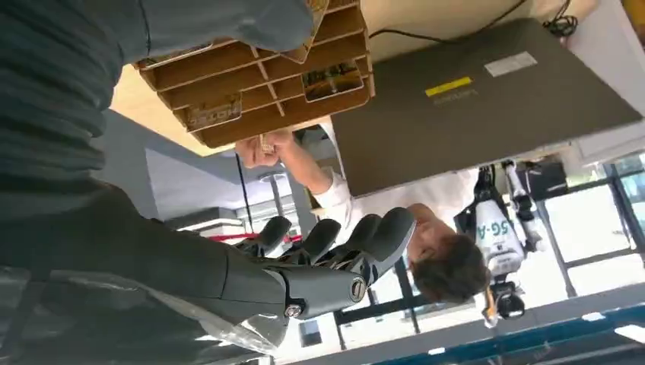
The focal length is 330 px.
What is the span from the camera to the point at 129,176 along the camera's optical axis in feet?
4.031

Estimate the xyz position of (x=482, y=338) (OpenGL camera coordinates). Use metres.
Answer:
(1.771, -1.701, -3.621)

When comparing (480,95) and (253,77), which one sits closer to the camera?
(253,77)

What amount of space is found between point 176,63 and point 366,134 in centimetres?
25.7

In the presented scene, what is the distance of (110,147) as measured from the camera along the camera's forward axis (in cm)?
119.8

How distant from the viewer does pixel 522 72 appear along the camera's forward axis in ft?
1.509

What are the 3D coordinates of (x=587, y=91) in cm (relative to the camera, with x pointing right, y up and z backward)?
(33.6, 11.9, -41.4)

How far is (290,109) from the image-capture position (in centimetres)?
36.4

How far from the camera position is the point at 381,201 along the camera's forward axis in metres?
1.061

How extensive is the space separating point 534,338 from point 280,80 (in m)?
4.180

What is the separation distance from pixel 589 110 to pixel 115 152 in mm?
1363

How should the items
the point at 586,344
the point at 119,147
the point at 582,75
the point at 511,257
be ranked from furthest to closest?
the point at 586,344 > the point at 511,257 > the point at 119,147 > the point at 582,75

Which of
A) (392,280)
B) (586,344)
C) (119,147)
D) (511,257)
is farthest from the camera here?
(392,280)

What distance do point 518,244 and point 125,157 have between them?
202.9 cm

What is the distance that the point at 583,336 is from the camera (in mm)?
3264

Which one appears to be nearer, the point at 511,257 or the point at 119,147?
the point at 119,147

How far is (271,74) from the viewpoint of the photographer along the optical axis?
1.041 feet

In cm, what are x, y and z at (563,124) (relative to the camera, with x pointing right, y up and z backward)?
(29.3, 7.4, -39.6)

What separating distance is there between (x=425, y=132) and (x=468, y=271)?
21.19 inches

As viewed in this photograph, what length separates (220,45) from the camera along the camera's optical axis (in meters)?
0.286

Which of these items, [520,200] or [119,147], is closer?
[119,147]

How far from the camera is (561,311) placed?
11.352 feet

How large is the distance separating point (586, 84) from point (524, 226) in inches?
72.17
